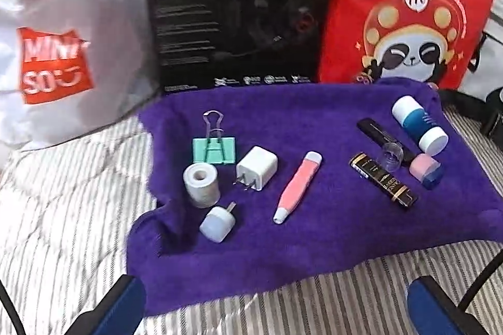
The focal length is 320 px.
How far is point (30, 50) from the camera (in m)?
0.226
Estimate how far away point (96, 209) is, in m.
0.282
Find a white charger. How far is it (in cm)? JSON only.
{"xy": [257, 167], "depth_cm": 28.7}
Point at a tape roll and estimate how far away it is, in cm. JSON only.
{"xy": [199, 177], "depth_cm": 27.8}
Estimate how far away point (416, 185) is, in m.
0.317
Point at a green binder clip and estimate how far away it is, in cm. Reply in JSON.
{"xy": [217, 149], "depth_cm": 31.3}
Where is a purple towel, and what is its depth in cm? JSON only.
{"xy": [343, 224], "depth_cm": 28.4}
